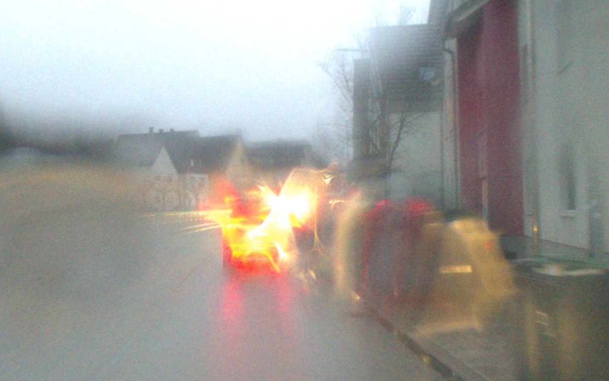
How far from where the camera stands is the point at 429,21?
18.1 meters

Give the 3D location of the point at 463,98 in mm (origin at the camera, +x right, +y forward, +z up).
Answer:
(4732, 24527, 2611)

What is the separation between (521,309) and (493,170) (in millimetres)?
15348

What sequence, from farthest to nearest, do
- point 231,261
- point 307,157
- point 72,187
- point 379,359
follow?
point 72,187
point 307,157
point 231,261
point 379,359

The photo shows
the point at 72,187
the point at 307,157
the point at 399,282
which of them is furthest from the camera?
the point at 72,187

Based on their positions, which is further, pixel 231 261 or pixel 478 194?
pixel 478 194

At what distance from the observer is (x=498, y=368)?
782 cm

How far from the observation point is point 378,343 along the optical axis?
9.46 metres

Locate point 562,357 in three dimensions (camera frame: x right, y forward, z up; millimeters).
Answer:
(1979, 6307, -1221)

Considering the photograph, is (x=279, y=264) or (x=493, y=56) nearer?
(x=279, y=264)

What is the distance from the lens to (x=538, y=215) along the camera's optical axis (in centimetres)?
1927

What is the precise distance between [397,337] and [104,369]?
382cm

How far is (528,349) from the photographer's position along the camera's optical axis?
266 inches

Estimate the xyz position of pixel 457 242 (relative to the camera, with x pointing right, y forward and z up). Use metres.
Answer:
(2.38, 12.77, -0.77)

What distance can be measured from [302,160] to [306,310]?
105 feet

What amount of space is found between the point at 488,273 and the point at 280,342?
4794 mm

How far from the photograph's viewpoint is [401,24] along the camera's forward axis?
1821 centimetres

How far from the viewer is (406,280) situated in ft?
42.2

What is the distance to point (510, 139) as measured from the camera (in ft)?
71.7

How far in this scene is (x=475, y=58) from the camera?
24447 mm

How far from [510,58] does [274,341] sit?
47.6ft

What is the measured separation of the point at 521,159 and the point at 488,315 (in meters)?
10.5

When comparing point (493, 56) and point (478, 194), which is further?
point (478, 194)
